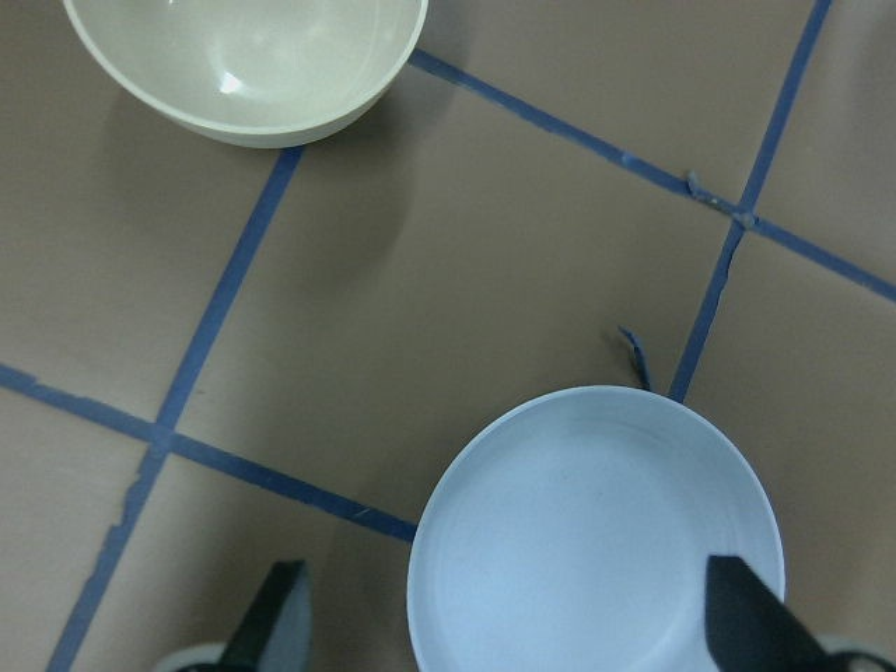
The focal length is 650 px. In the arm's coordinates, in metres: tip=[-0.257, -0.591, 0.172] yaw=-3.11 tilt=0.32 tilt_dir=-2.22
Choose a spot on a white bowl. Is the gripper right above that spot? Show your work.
White bowl: pixel (570, 531)
Where the gripper would land: (408, 495)
Error right in the picture ≈ 0.087 m
Error up in the picture ≈ -0.021 m
Picture right, in the arm's axes = (cos(yaw), sin(yaw)) = (cos(-3.11), sin(-3.11)) = (-1.000, -0.032)
Picture up, in the arm's axes = (-sin(yaw), cos(yaw)) = (0.032, -1.000)
Move = error right · picture right + error up · picture up = 0.087 · (-1.000, -0.032) + (-0.021) · (0.032, -1.000) = (-0.088, 0.018) m
Goal = tip + move = (-0.257, -0.591) + (-0.088, 0.018) = (-0.345, -0.573) m
Distance to move = √((-0.088)² + 0.018²) = 0.090 m
Lined up (within 0.02 m)? 0.090 ≥ 0.02, so no
